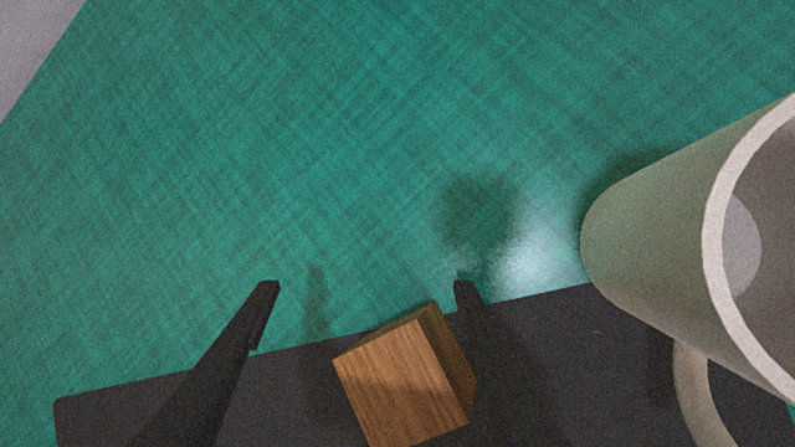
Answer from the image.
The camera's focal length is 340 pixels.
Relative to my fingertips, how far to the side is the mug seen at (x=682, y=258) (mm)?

right 71mm

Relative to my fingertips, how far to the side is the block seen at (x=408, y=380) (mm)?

right 17mm

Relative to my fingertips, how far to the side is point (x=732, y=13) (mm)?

right 161mm

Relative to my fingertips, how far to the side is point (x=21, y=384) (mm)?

left 294mm

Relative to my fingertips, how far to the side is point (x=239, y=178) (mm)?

left 90mm

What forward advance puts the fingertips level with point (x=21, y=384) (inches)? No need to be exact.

2in

